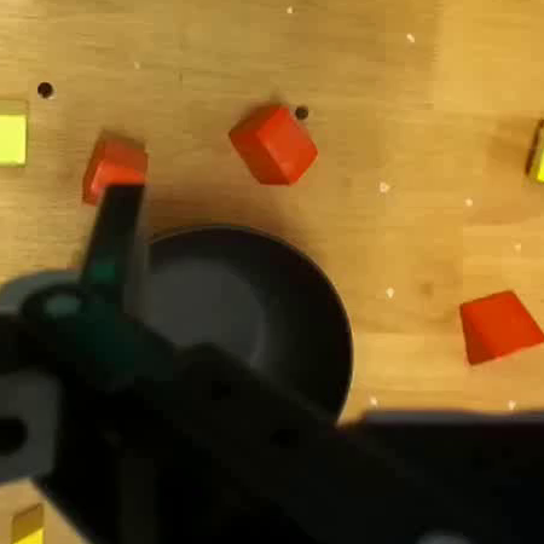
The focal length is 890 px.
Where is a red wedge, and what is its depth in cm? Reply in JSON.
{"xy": [499, 327], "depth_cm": 58.8}
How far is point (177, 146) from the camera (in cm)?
54.6
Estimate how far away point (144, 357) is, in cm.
9.9
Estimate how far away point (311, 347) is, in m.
0.563
